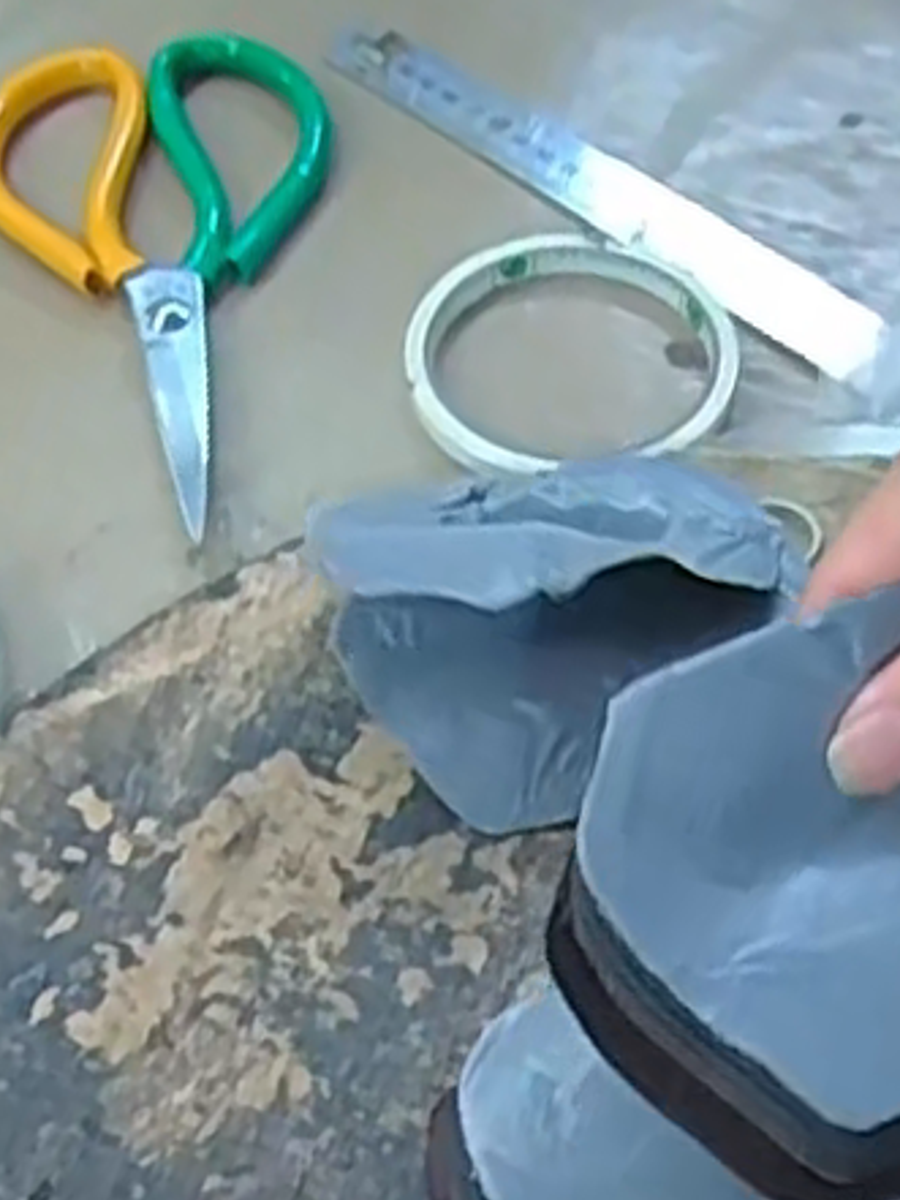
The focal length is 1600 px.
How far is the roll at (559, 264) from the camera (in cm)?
43.3
